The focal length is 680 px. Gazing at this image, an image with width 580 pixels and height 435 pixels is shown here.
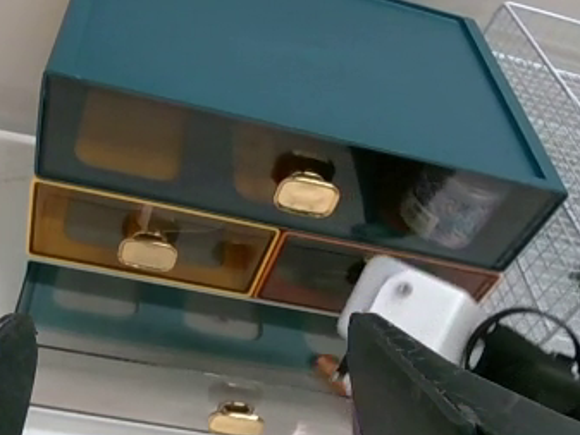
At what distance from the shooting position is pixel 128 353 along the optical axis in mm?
514

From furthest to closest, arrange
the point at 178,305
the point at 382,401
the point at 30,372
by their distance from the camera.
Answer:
1. the point at 178,305
2. the point at 30,372
3. the point at 382,401

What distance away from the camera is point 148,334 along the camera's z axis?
53.3 cm

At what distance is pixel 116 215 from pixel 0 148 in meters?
0.268

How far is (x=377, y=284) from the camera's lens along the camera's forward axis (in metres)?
0.301

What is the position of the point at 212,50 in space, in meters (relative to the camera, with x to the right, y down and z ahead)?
(-0.050, -0.106, 0.431)

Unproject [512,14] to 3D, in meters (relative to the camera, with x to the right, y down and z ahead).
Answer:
(0.190, -0.175, 0.617)

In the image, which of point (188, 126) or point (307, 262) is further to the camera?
point (307, 262)

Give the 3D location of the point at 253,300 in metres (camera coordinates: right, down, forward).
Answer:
(-0.027, 0.061, 0.492)

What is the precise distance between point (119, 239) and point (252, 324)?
0.576ft

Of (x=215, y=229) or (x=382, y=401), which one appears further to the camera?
(x=215, y=229)

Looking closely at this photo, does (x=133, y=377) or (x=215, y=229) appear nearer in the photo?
(x=215, y=229)

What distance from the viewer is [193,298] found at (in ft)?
1.891

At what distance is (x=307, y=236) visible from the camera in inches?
17.84

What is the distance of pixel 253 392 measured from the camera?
529mm

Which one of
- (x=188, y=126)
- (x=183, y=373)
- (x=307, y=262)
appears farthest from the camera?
(x=183, y=373)

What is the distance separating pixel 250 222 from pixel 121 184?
0.087 m

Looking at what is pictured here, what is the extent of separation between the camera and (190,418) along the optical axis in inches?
19.37

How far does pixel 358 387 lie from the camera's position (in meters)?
0.139

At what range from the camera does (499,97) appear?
20.29 inches

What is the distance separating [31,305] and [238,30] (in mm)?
263

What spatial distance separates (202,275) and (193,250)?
0.081 feet

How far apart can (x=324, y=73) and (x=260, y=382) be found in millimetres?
247
